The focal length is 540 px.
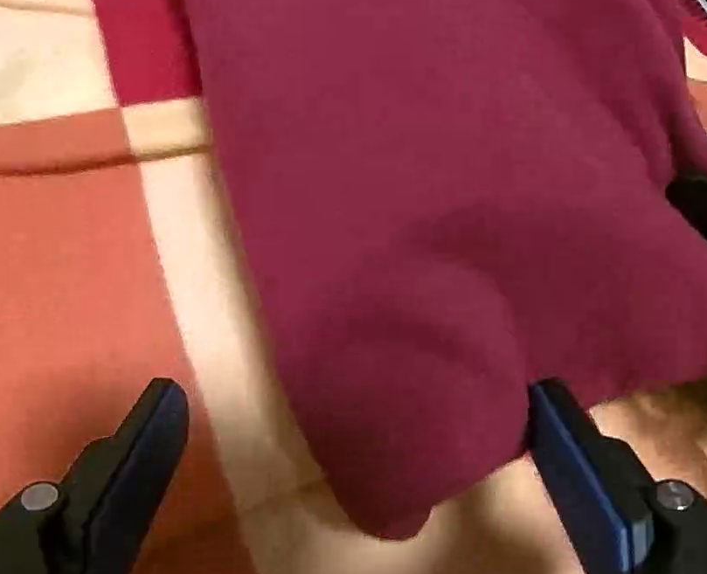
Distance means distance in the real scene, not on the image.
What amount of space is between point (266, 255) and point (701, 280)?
12.1cm

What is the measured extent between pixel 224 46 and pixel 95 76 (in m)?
0.056

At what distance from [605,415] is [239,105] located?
0.479ft

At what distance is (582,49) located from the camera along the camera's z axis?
145 millimetres

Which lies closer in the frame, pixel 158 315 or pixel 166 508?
pixel 166 508

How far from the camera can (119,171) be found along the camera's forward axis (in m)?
0.159

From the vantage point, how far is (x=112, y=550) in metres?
0.073

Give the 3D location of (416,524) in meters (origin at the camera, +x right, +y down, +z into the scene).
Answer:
(0.015, 0.059, 0.123)

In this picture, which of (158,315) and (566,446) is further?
(158,315)

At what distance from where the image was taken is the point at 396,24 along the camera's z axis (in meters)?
0.133

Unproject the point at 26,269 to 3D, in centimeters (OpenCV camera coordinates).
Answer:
(-9.4, -0.3, 13.5)

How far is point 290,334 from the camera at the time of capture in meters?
0.125

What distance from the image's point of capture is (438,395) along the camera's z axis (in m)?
0.112

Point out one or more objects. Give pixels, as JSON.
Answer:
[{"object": "maroon knit garment", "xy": [432, 108]}]

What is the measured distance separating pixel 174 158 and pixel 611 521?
0.523 feet

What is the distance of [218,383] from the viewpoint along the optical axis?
0.136 metres

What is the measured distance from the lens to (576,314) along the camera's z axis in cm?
12.9

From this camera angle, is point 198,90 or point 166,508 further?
point 198,90
